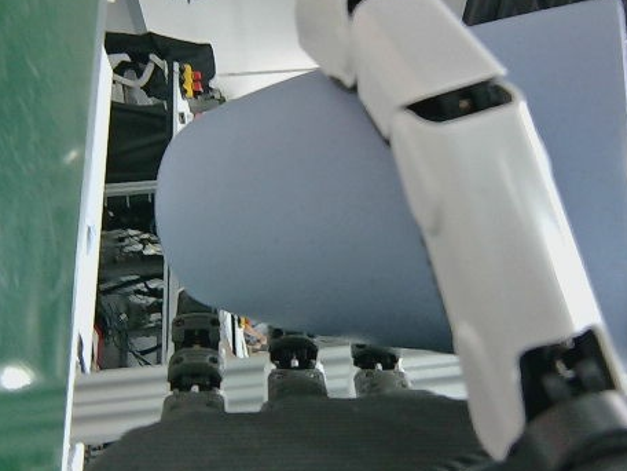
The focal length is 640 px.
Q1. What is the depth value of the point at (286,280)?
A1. 12.0cm.

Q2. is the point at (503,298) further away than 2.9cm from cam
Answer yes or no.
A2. Yes.

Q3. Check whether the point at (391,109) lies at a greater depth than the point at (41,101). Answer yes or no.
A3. No.

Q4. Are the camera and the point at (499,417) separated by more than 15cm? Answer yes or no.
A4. No.

